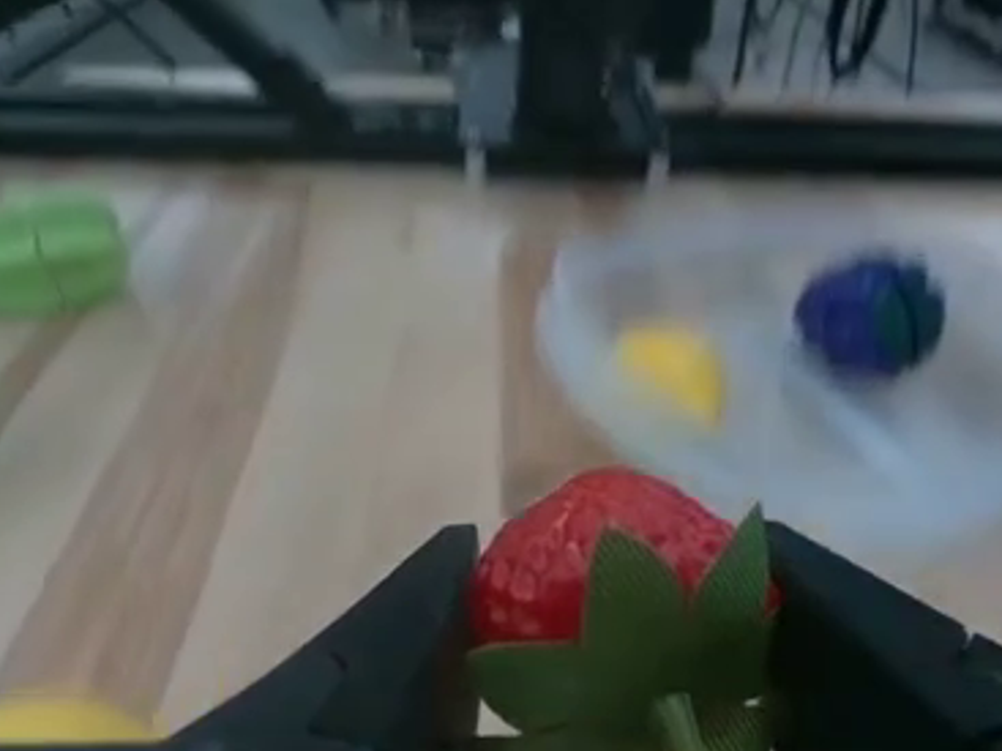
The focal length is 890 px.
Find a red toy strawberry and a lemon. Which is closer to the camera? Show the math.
Red toy strawberry: at (623, 599), depth ≈ 8.4 cm
Lemon: at (667, 356), depth ≈ 28.4 cm
Comparison: 8.4 < 28.4
Closer to the camera: red toy strawberry
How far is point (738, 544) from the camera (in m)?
0.088
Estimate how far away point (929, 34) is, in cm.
332.3
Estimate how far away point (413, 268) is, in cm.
42.2
